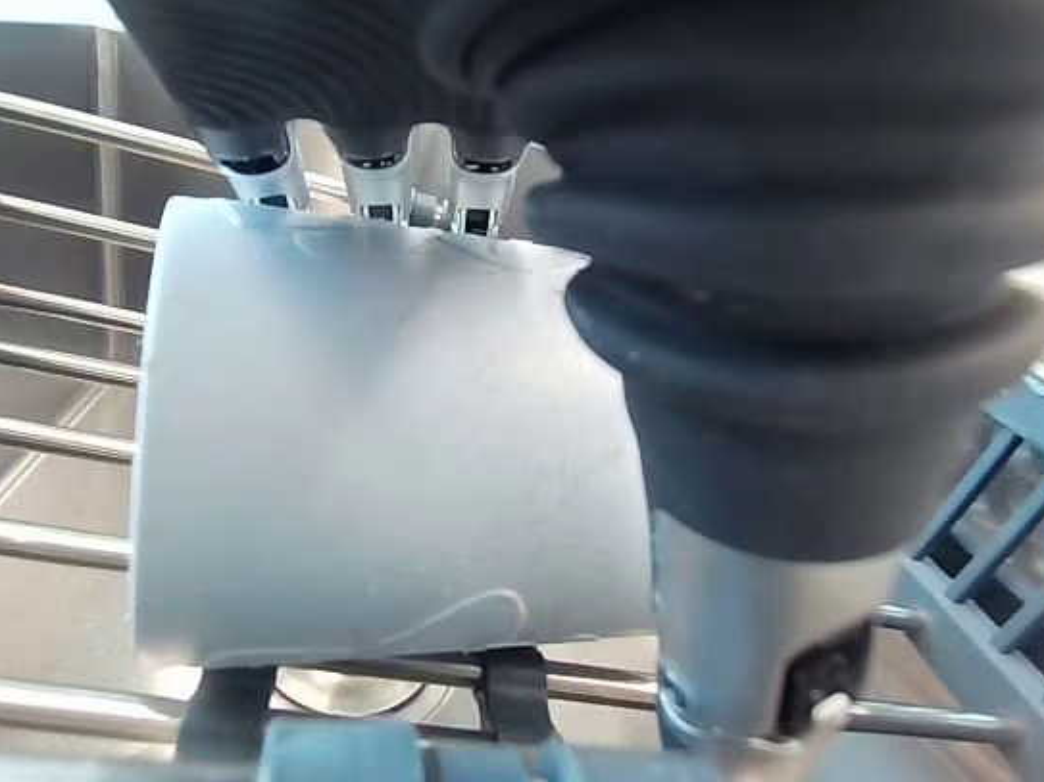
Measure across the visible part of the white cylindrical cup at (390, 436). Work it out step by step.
Physical span ≈ 6.9 cm
Edges: (390, 227), (390, 654)
Span in the image = 654 - 227 = 427 px
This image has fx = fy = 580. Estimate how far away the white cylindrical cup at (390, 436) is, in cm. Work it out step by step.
Distance from the camera = focal length × physical span / span in the image = 580 × 6.9 / 427 = 9.4 cm
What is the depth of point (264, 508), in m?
0.09
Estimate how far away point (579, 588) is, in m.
0.10
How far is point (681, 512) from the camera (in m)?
0.07
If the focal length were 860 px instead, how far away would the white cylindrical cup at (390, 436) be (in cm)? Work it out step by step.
Distance from the camera = focal length × physical span / span in the image = 860 × 6.9 / 427 = 13.9 cm
